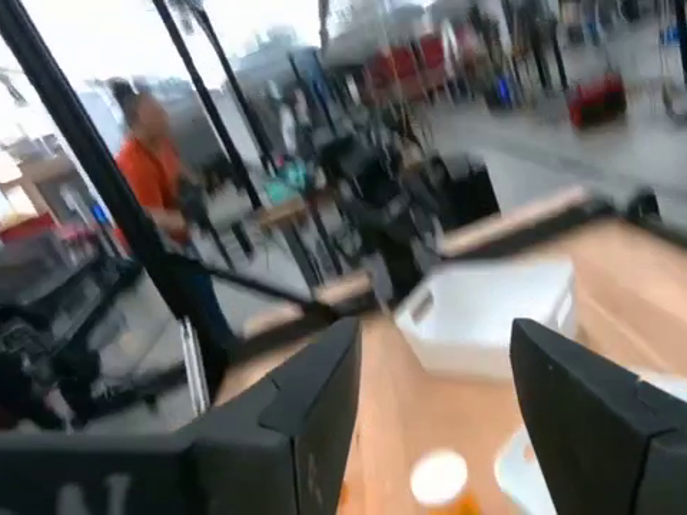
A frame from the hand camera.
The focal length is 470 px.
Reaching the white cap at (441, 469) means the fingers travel twenty-five millimetres right, two hundred twenty-six millimetres down and one hundred eighty-four millimetres forward.
